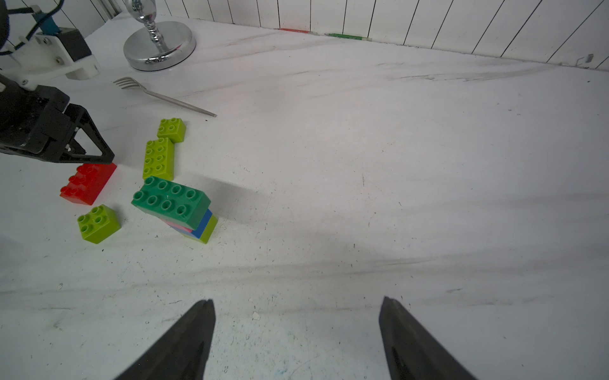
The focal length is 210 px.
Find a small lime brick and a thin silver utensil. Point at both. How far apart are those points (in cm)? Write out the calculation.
Small lime brick: at (98, 223), depth ≈ 25.4 cm
Thin silver utensil: at (125, 82), depth ≈ 42.4 cm
Offset in the image plane ≈ 26.0 cm
Depth offset = 42.4 - 25.4 = 17.0 cm
Straight-line distance = √(offset in the image plane² + depth offset²) = √(26.0² + 17.0²) = 31.1 cm
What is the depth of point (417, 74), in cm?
38.9
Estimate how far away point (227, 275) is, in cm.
24.0
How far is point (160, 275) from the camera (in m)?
0.243
